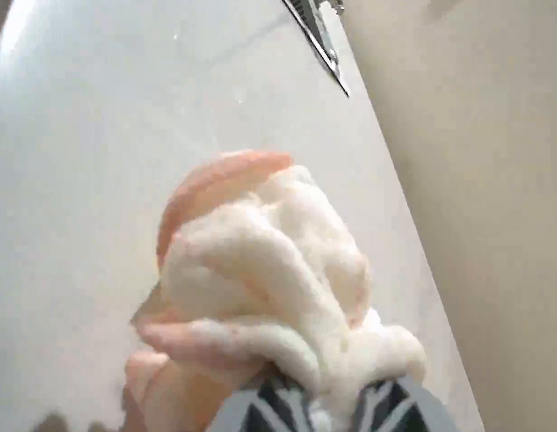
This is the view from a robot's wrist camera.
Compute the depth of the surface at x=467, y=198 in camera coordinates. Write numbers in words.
One hundred four centimetres
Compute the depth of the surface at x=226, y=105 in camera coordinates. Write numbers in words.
Thirty-one centimetres
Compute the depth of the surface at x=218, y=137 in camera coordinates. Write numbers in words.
Twenty-eight centimetres
